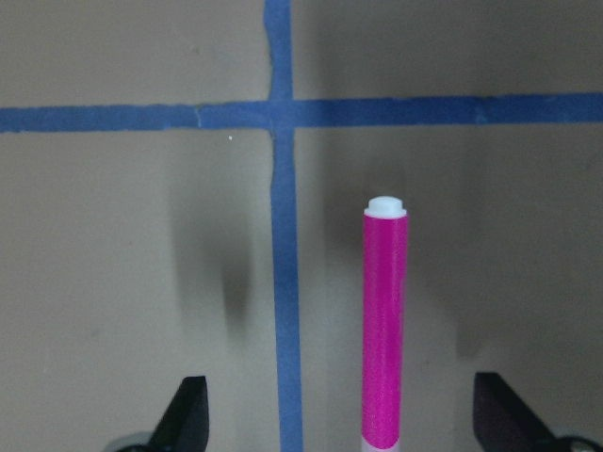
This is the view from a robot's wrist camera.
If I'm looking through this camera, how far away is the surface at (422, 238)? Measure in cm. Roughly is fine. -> 17
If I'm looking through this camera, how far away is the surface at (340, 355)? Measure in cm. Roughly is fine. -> 18
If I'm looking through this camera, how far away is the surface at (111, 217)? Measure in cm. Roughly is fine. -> 18
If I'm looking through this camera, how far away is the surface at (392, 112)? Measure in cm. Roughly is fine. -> 16
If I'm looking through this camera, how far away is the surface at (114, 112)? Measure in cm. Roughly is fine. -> 17
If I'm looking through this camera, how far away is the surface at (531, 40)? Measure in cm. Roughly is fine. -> 15
